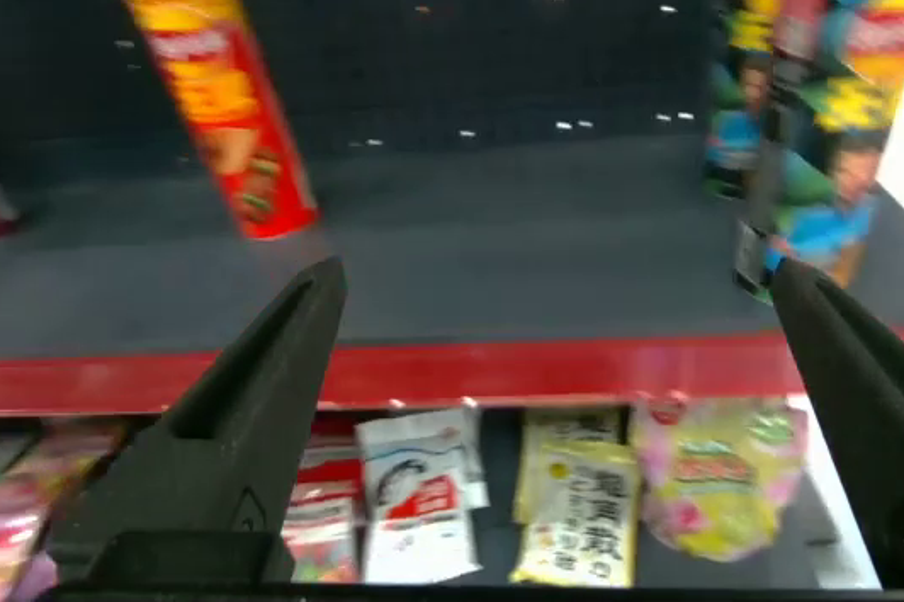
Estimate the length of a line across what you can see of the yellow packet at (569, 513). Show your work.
True span ~ 11.8 cm
Endpoints: (534, 511), (636, 517)
Span in the image = sqrt((636 - 534)**2 + (517 - 511)**2) = 102 px
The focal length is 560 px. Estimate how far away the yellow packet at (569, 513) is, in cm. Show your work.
Depth = focal length * true span / span in the image = 560 * 11.8 / 102 = 64.8 cm
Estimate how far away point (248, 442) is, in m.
0.080
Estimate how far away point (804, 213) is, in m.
0.285
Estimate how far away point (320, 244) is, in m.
0.444
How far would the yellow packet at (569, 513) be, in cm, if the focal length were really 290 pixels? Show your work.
Depth = focal length * true span / span in the image = 290 * 11.8 / 102 = 33.5 cm
